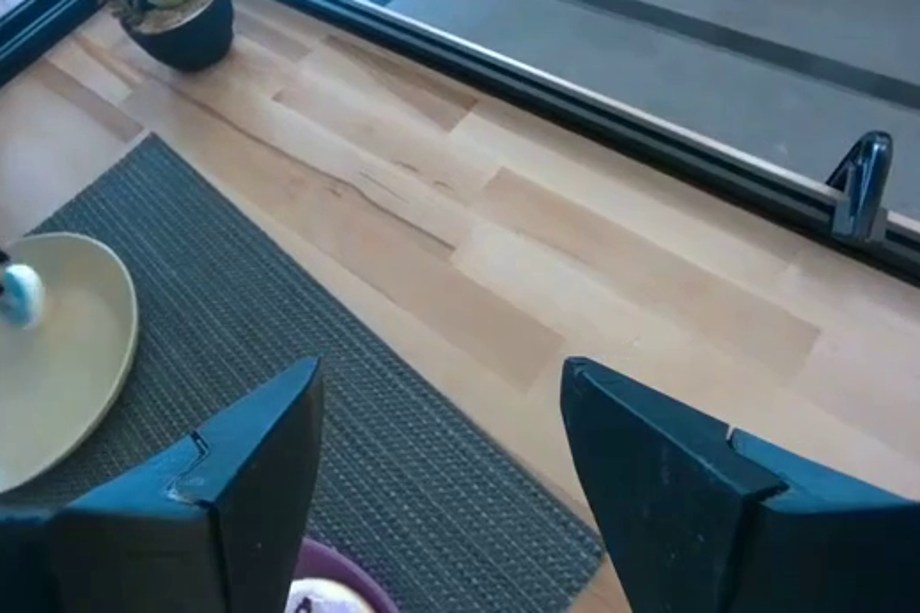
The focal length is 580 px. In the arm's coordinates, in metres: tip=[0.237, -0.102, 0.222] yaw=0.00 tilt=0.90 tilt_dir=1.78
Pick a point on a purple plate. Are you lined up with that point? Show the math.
Purple plate: at (321, 562)
Where the gripper would land if it went straight down: (527, 538)
Offset right in the picture: about -0.102 m
Offset up in the picture: about -0.012 m
Picture right, in the arm's axes = (cos(yaw), sin(yaw)) = (cos(0.00), sin(0.00)) = (1.000, 0.000)
Picture up, in the arm's axes = (-sin(yaw), cos(yaw)) = (0.000, 1.000)
Move = offset right * picture right + offset up * picture up = -0.102 * (1.000, 0.000) + (-0.012) * (0.000, 1.000) = (-0.102, -0.012) m
New position = tip + move = (0.237, -0.102) + (-0.102, -0.012) = (0.135, -0.114) m
Length of the move = sqrt((-0.102)^2 + (-0.012)^2) = 0.103 m
Lined up (within 0.02 m)? 0.103 >= 0.02, so no
